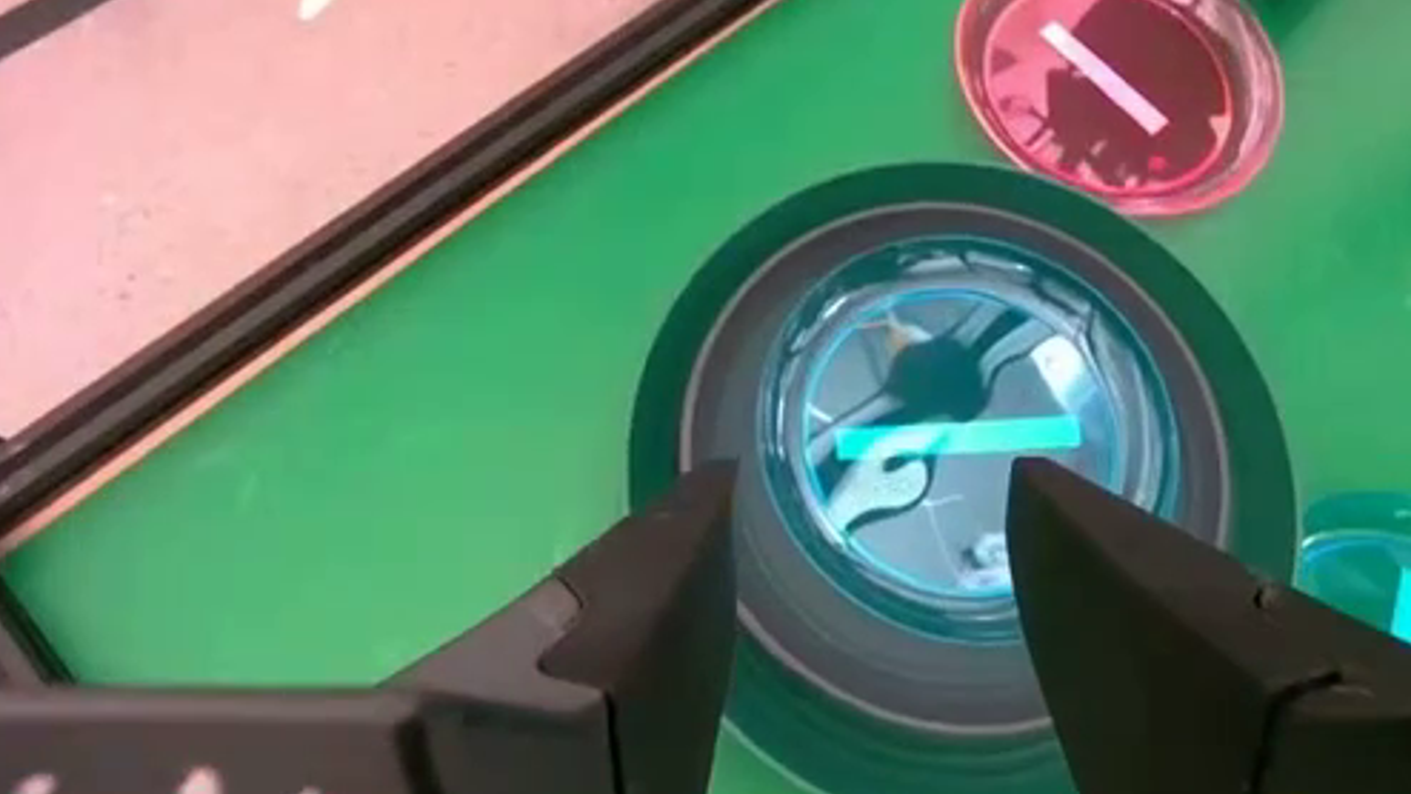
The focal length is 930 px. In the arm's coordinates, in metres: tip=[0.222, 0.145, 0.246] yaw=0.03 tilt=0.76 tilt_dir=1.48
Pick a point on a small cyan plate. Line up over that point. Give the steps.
Small cyan plate: pixel (969, 429)
Spot straight below the gripper: (752, 664)
Gap right in the picture ~ 0.081 m
Gap up in the picture ~ 0.085 m
Picture right, in the arm's axes = (cos(yaw), sin(yaw)) = (cos(0.03), sin(0.03)) = (1.000, 0.030)
Picture up, in the arm's axes = (-sin(yaw), cos(yaw)) = (-0.030, 1.000)
Move = gap right * picture right + gap up * picture up = 0.081 * (1.000, 0.030) + 0.085 * (-0.030, 1.000) = (0.078, 0.087) m
Target = tip + move = (0.222, 0.145) + (0.078, 0.087) = (0.300, 0.232) m
Length of the move = sqrt(0.078**2 + 0.087**2) = 0.117 m
Already lined up (within 0.02 m)? 0.117 >= 0.02, so no
